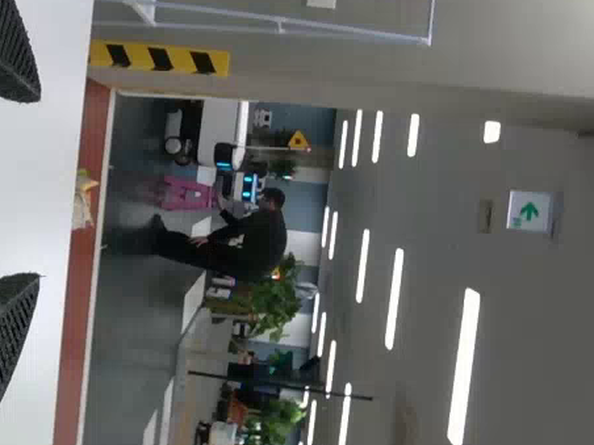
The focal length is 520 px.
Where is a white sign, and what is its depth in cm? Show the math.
Position in the image: (530, 208)
Opposite edges: (509, 209), (551, 213)
Size in the image = √((551 - 509)² + (213 - 209)²) = 42 px
Physical size ≈ 23.6 cm
Depth = focal length × physical size / size in the image = 520 × 23.6 / 42 = 292.2 cm
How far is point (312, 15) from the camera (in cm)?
216.9
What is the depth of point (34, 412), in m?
0.61
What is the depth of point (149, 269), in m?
4.75
